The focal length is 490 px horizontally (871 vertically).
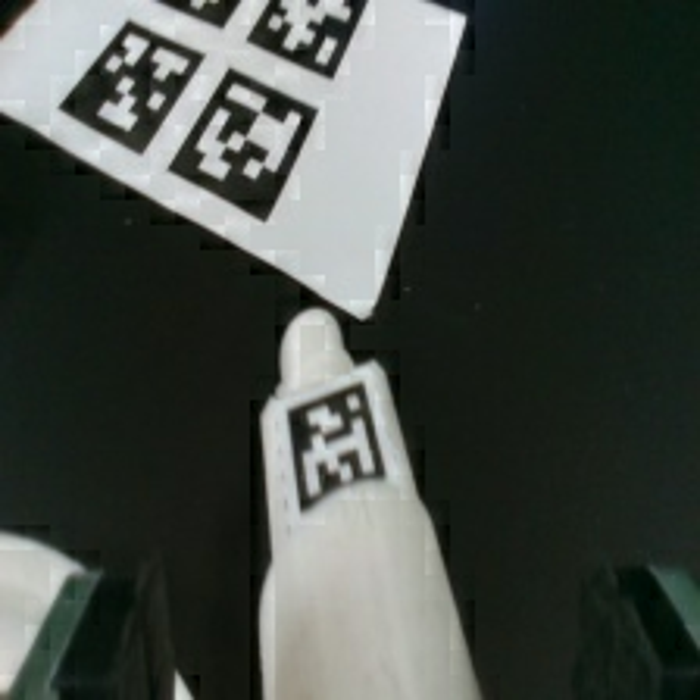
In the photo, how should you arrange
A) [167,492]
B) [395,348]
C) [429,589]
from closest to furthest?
[429,589] < [167,492] < [395,348]

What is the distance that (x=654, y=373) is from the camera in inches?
6.50

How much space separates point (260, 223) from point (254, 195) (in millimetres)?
10

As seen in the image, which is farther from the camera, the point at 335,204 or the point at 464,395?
the point at 335,204

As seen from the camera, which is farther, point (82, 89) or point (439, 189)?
point (82, 89)

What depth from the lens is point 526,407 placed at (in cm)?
16.0

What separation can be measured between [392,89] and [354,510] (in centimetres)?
15.4

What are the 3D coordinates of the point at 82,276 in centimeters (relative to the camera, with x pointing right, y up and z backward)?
(-10.0, 1.4, -18.2)

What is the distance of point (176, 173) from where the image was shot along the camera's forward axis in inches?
8.05

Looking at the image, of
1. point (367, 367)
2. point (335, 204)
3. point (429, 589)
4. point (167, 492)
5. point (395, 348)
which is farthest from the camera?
point (335, 204)

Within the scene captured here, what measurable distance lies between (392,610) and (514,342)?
99mm

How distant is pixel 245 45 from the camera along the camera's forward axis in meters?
0.241

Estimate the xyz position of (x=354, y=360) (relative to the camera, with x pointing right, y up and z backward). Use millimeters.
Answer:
(0, -3, -167)

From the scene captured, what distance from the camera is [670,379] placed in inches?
6.45

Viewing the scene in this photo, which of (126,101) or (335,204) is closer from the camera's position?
(335,204)

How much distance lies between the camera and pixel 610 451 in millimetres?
153

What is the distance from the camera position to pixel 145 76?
231 mm

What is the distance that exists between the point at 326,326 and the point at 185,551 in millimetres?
54

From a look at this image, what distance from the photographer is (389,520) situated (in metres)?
0.099

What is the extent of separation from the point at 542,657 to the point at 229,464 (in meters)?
0.094

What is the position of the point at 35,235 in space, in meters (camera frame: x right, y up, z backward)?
(-0.123, 0.024, -0.191)

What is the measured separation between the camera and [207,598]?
0.444 ft

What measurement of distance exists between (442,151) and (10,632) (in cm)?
17.5
